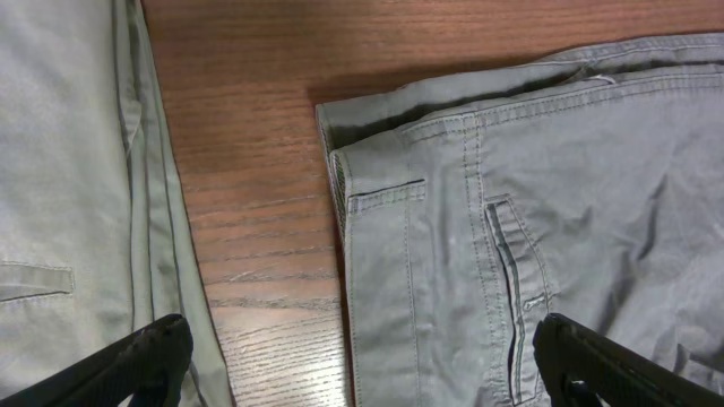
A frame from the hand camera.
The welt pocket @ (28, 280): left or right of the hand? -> left
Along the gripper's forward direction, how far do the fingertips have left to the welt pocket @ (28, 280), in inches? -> 2.6 in
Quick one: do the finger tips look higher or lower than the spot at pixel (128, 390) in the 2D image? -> higher
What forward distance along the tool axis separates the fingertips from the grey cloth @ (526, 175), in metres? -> 0.141 m
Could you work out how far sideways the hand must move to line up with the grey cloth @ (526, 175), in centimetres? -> right: 10.0 cm
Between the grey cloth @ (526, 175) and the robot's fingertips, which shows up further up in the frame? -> the grey cloth @ (526, 175)
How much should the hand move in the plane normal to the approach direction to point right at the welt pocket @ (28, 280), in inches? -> left: 6.2 in; down: 1.4 in
